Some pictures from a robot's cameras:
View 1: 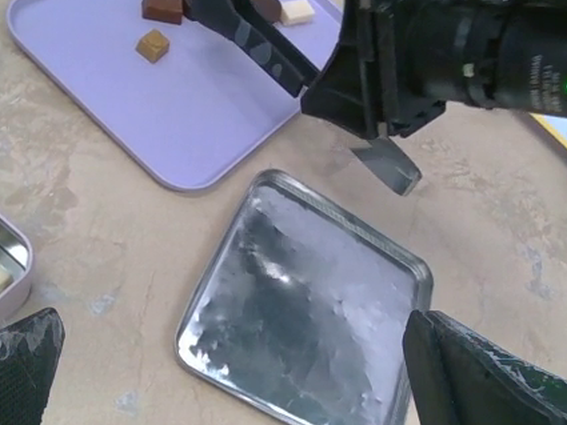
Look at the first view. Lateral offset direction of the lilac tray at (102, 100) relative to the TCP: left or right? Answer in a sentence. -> I'd say left.
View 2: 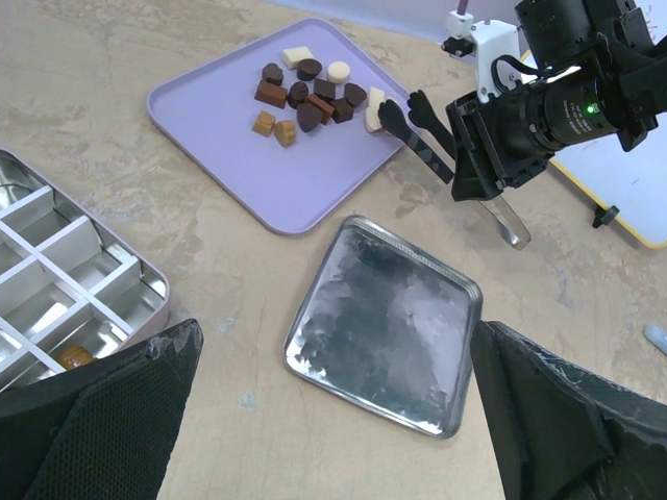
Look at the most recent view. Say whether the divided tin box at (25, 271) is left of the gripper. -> yes
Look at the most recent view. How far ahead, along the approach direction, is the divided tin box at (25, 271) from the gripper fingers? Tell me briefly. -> 11.8cm or so.
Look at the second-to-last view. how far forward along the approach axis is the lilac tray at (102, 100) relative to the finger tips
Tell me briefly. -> About 30.5cm.
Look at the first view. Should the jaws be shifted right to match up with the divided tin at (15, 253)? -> no
